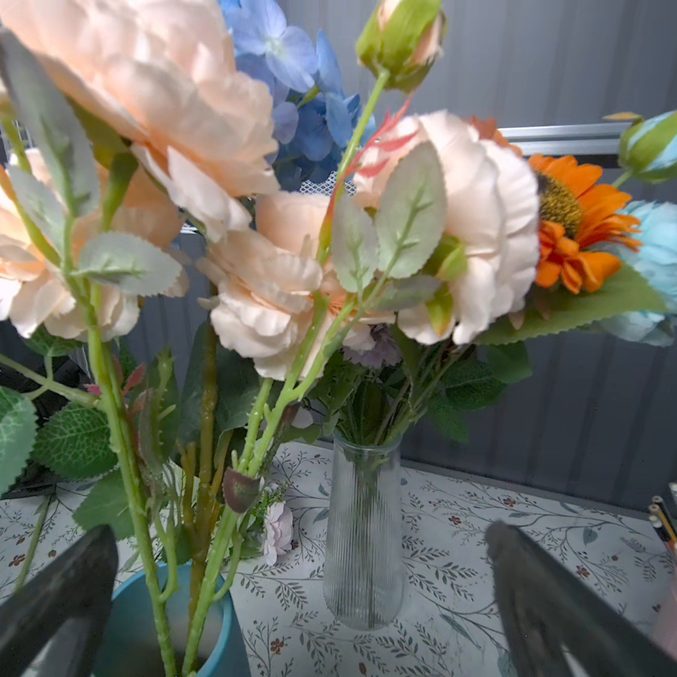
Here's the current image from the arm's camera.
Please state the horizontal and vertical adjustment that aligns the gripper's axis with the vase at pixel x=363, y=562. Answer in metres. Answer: The sideways and vertical offset from the gripper's axis to the vase at pixel x=363, y=562 is 0.050 metres to the right and 0.268 metres down.
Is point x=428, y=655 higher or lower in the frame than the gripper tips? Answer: Point x=428, y=655 is lower in the frame.
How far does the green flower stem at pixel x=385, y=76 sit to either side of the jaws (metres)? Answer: I'd say 0.023 metres to the right.
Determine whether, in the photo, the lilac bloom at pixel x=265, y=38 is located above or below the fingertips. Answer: The lilac bloom at pixel x=265, y=38 appears above the fingertips in the photo.
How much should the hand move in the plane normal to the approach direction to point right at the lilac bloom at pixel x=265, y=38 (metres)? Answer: It's 0.019 metres to the left and 0.118 metres up in the gripper's frame.
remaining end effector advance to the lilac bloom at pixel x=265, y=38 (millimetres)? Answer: About 118 millimetres, forward only.
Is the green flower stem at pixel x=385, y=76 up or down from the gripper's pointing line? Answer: It's up.
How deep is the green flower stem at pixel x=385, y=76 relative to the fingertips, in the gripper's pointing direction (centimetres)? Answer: Around 8.4 centimetres to go.
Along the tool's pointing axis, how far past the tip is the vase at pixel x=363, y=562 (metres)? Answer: 0.178 metres from the fingertips.
